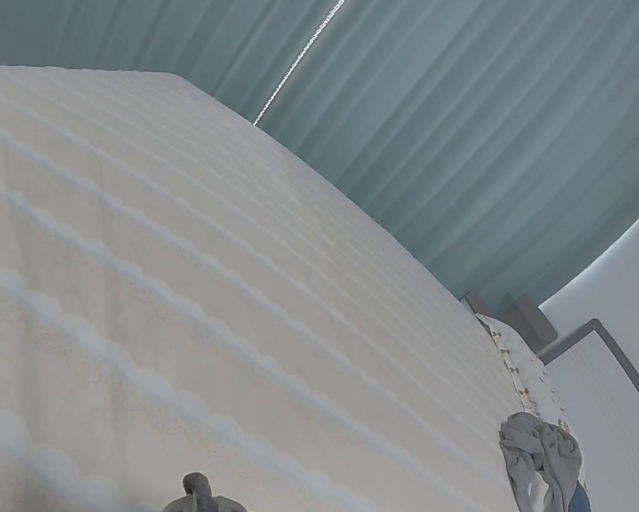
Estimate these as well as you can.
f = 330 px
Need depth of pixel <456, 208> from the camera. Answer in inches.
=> About 63.0 in.
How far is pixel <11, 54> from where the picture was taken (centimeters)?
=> About 118.9 cm.
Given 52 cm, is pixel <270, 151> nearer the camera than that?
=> No.
